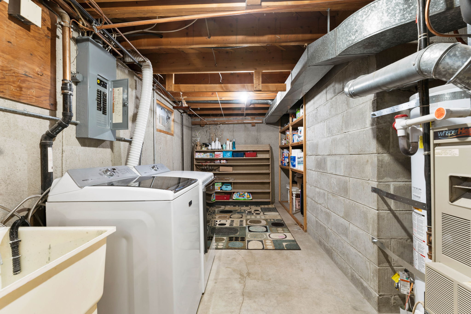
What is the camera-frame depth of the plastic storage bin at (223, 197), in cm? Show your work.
Edges: (215, 197), (230, 197)
Actual size across the line of sight: about 35.7 cm
Size in the image = 230 - 215 = 15 px
Focal length: about 200 px
Distance from the camera = focal length * actual size / size in the image = 200 * 35.7 / 15 = 476.0 cm
